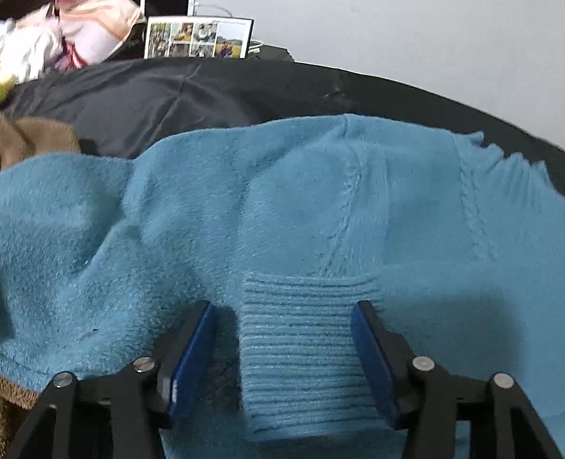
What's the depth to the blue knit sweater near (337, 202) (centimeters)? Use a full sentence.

From the viewpoint of this photo, the blue knit sweater near (337, 202) is 15.4 cm away.

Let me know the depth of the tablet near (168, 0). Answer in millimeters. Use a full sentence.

The estimated depth of the tablet near (168, 0) from the camera is 575 mm.

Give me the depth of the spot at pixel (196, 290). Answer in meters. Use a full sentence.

Relative to the camera, the spot at pixel (196, 290) sits at a depth of 0.116 m.

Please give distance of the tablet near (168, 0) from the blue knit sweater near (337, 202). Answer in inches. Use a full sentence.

The segment joining the tablet near (168, 0) and the blue knit sweater near (337, 202) has a length of 32.3 in.

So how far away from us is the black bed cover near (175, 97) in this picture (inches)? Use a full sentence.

The black bed cover near (175, 97) has a depth from the camera of 8.8 in.

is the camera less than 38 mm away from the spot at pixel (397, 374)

no

